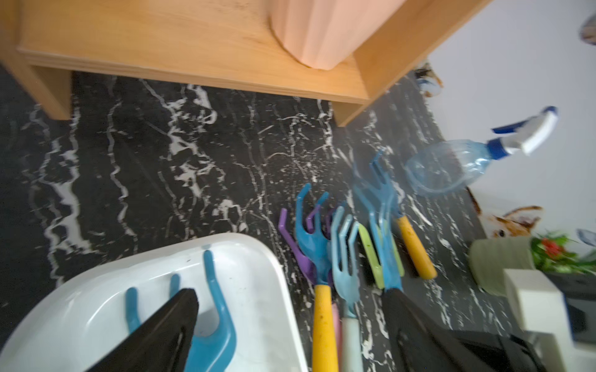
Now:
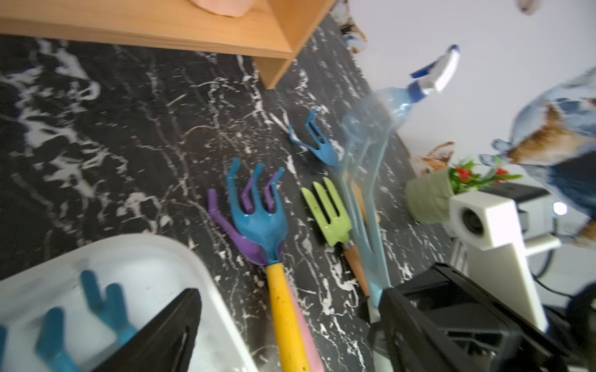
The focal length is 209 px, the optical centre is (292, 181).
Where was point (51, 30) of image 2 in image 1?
[208, 81]
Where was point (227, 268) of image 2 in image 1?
hidden
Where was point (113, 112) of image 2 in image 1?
[222, 135]
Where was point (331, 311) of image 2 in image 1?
[371, 356]
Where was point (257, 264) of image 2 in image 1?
[309, 283]
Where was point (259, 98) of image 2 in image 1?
[330, 133]
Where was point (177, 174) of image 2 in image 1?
[257, 191]
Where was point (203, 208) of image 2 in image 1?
[272, 223]
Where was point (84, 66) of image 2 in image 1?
[210, 99]
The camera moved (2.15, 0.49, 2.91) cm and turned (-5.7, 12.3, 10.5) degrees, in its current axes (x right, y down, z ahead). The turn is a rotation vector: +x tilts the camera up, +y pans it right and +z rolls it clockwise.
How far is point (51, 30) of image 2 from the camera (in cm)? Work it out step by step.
Same point in image 1: (208, 81)
Lens distortion: small, but non-square pixels can throw off triangulation
Estimated depth ≈ 13.0 cm
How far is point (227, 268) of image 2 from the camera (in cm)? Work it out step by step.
Same point in image 1: hidden, so can't triangulate
Estimated depth ≈ 21.2 cm
